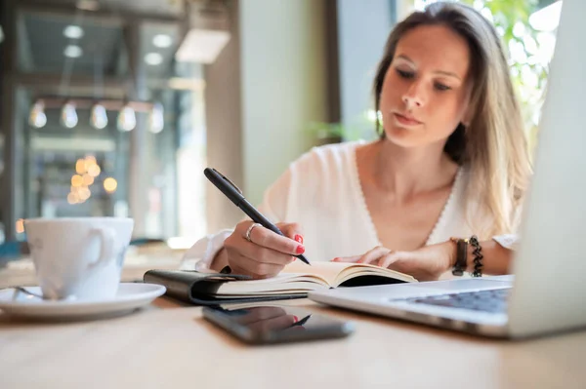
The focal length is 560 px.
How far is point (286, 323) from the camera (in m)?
0.461
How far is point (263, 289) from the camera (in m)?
0.755
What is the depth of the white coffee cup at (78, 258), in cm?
58.9
